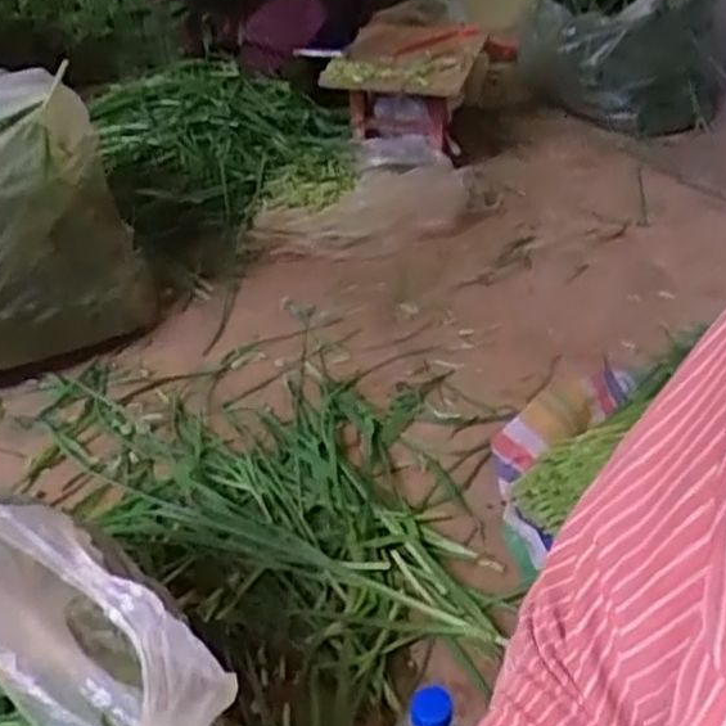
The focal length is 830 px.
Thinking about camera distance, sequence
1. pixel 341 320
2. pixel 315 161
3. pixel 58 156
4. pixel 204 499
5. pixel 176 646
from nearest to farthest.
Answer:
1. pixel 176 646
2. pixel 204 499
3. pixel 58 156
4. pixel 341 320
5. pixel 315 161

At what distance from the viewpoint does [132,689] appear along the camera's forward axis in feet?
2.030

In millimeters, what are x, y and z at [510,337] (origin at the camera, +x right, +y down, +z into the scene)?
(245, -43, 1375)

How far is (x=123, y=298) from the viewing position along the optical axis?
4.549 ft

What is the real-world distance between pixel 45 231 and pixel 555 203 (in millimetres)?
973

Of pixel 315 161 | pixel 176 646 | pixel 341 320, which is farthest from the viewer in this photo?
pixel 315 161

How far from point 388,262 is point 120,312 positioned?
48.2 cm

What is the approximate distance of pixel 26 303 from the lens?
1211mm

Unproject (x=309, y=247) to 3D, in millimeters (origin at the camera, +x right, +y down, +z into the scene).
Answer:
(-103, -221, 1580)

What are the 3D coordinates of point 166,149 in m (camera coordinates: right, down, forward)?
(-0.385, -0.419, 1.628)

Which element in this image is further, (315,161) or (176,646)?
(315,161)

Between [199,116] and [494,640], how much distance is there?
1.150m

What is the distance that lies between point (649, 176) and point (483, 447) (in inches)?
32.77

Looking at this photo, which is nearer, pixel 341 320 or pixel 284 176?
pixel 341 320

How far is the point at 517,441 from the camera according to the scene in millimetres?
1140

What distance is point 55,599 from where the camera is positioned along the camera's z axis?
0.662m

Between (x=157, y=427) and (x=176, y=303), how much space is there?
335 mm

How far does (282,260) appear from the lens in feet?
5.212

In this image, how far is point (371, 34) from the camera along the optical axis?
51.55 inches

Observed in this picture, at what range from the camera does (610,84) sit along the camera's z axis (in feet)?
5.429

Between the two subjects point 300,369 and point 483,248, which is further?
point 483,248

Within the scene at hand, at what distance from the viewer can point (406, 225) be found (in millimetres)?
1547

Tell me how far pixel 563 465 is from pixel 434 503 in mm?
223
